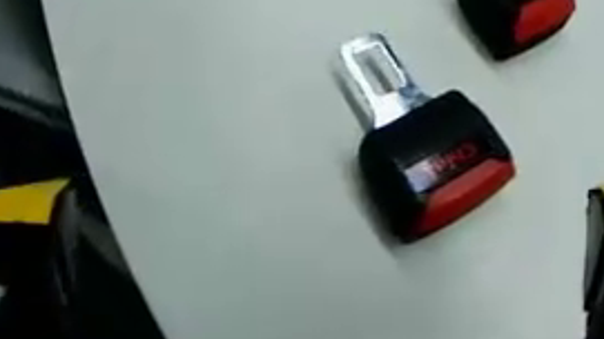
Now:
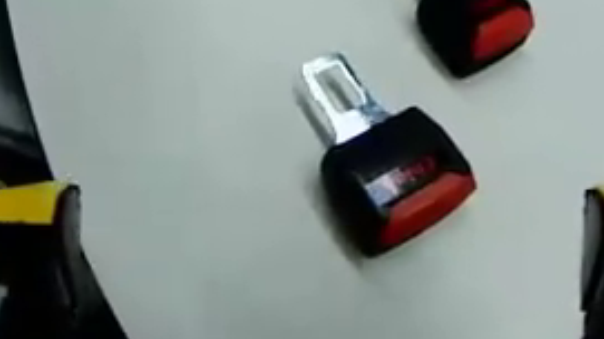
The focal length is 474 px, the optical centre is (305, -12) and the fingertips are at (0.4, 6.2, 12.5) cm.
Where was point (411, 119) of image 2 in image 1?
[451, 102]
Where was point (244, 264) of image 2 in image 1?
[278, 249]
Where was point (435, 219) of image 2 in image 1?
[473, 206]
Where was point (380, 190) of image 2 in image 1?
[419, 176]
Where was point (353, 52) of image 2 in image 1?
[393, 33]
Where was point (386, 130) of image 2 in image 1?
[426, 114]
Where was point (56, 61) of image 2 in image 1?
[89, 37]
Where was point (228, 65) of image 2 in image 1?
[266, 45]
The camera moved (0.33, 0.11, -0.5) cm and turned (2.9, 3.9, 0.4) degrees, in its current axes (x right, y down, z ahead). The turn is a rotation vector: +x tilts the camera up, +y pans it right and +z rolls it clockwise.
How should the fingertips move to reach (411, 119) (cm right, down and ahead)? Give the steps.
In image 1: (451, 102)
Lens distortion: small
Without the rotation = (451, 102) rotated by (-2.9, -3.9, -0.4) degrees = (419, 124)
Disparity in x = 419 - 411 = 8 px, too small to triangulate
Estimated depth ≈ 18.1 cm
Right of the camera ≈ 4.2 cm
Down from the camera ≈ 5.2 cm
From the fingertips = (right, down, depth) - fingertips = (4.2, 5.2, 18.1) - (0.4, 6.2, 12.5) = (3.8, -1.0, 5.6) cm
Would closing now pinch that exact spot? no
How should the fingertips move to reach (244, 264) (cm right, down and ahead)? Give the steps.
In image 1: (278, 249)
Lens distortion: too large to triangulate
Estimated depth ≈ 15.9 cm
Right of the camera ≈ -2.4 cm
Down from the camera ≈ 10.6 cm
From the fingertips = (right, down, depth) - fingertips = (-2.4, 10.6, 15.9) - (0.4, 6.2, 12.5) = (-2.8, 4.4, 3.4) cm
Would closing now pinch that exact spot? no
